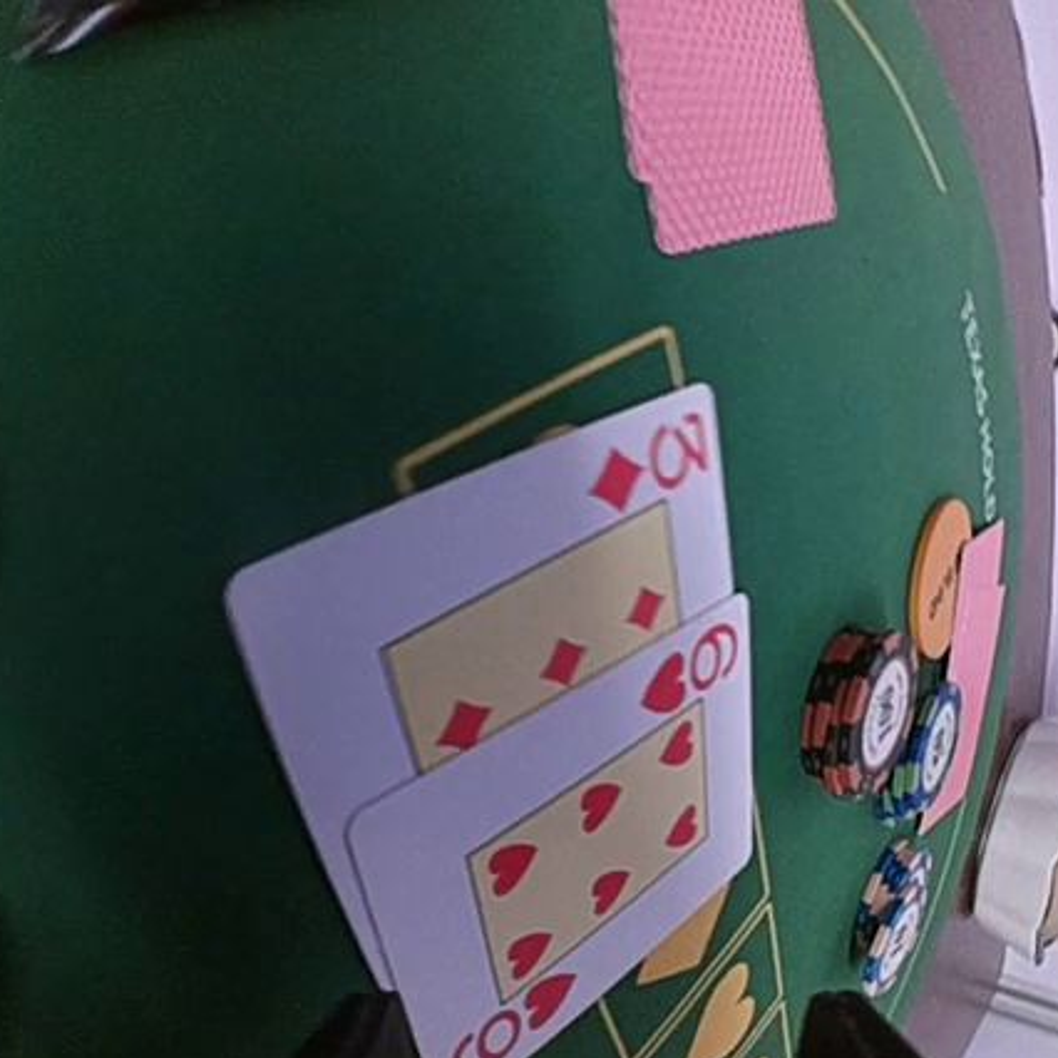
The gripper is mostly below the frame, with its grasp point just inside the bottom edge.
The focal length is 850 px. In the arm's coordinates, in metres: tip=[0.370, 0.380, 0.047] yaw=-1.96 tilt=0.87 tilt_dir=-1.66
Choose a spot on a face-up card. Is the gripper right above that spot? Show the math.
Face-up card: pixel (525, 870)
Going straight down, the gripper lands at: (446, 949)
Offset right in the image ≈ 0.016 m
Offset up in the image ≈ 0.006 m
Image right, in the arm's axes = (cos(yaw), sin(yaw)) = (cos(-1.96), sin(-1.96)) = (-0.379, -0.925)
Image up, in the arm's axes = (-sin(yaw), cos(yaw)) = (0.925, -0.379)
Move = offset right * image right + offset up * image up = 0.016 * (-0.379, -0.925) + 0.006 * (0.925, -0.379) = (-0.001, -0.017) m
New position = tip + move = (0.370, 0.380) + (-0.001, -0.017) = (0.369, 0.363) m
Distance to move = sqrt((-0.001)^2 + (-0.017)^2) = 0.017 m
Lined up (within 0.02 m)? 0.017 < 0.02, so yes
